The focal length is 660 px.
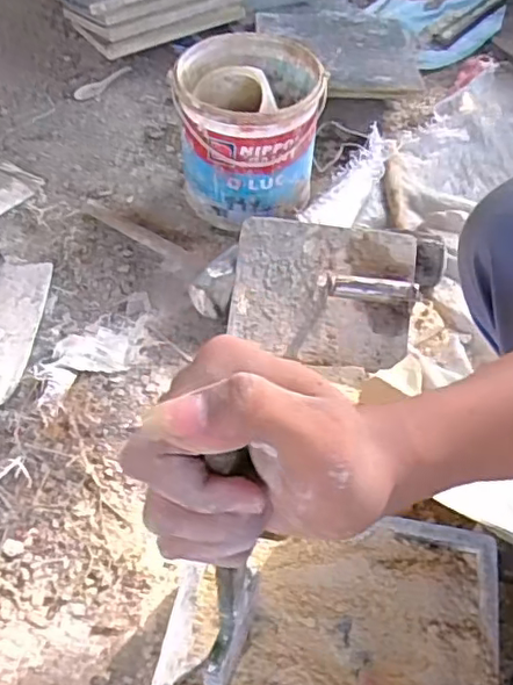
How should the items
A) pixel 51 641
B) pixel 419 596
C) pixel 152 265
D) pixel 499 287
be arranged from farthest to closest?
pixel 152 265
pixel 51 641
pixel 419 596
pixel 499 287

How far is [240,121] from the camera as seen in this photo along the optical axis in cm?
73.4

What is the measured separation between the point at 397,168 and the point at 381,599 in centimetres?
65.3

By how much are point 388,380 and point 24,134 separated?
69.7 cm

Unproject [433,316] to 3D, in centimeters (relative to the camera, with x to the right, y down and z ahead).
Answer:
(21.4, -3.2, 78.9)

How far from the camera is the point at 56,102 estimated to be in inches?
41.50

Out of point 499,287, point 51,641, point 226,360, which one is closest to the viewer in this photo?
point 226,360

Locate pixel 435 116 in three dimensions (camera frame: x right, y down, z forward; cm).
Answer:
(28.8, -36.2, 103.0)

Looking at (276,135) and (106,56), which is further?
(106,56)

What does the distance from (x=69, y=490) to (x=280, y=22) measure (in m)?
0.813

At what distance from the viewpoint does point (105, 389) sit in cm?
74.7

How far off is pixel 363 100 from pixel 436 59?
0.818 ft

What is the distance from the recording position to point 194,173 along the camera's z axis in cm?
84.9

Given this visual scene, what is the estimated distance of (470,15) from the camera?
1230 mm

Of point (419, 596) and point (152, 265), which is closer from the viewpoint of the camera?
point (419, 596)

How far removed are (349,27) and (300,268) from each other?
0.572 meters

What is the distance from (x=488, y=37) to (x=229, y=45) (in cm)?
60.4

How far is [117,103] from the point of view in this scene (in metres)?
1.053

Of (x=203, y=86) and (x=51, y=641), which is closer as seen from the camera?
(x=51, y=641)

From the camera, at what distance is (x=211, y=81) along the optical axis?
80.2 centimetres

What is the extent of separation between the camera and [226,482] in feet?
0.748

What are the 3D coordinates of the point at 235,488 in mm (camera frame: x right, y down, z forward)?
(-7, 49, 229)

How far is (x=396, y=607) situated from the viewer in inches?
18.87
